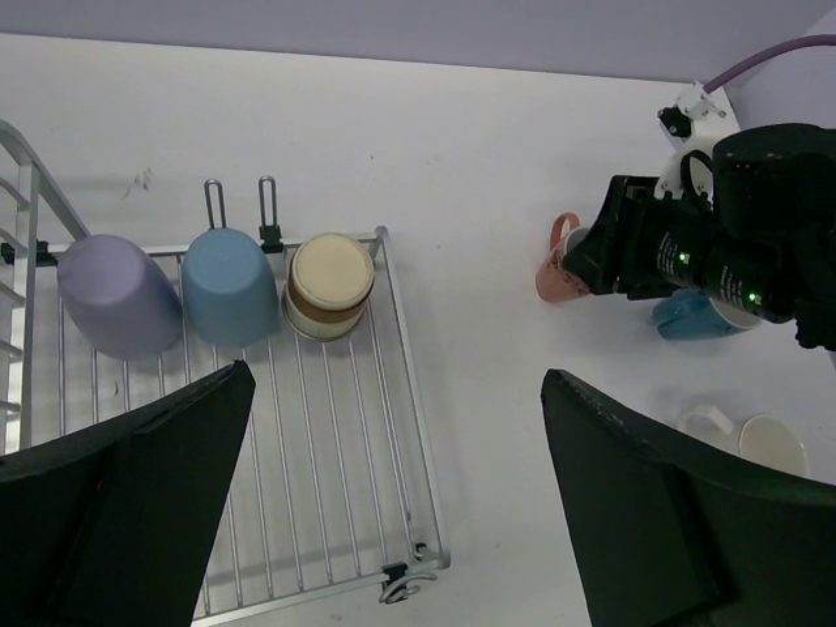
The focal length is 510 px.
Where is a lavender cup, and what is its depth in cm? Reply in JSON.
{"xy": [120, 299], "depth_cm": 33.7}
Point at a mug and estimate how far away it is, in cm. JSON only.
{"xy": [558, 286], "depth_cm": 55.9}
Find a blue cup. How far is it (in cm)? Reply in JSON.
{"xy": [230, 297], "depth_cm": 36.0}
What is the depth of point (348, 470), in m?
0.487
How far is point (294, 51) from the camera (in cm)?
61.6
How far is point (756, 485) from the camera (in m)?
0.068
